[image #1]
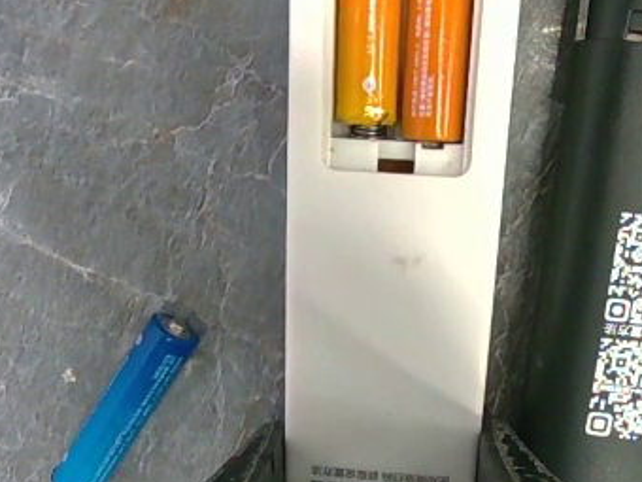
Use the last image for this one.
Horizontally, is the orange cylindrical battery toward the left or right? Right.
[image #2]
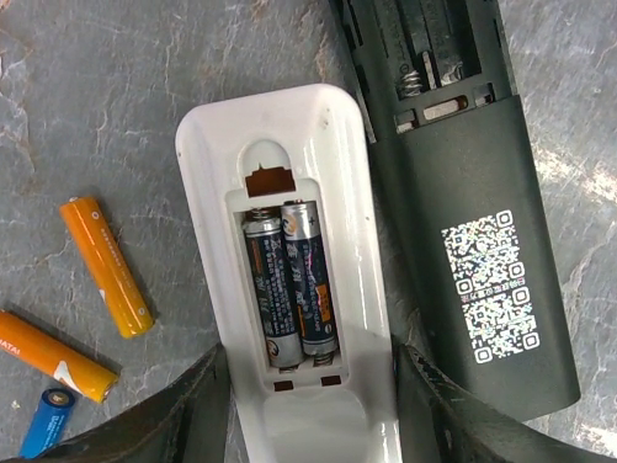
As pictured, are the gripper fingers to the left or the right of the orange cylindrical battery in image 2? Right.
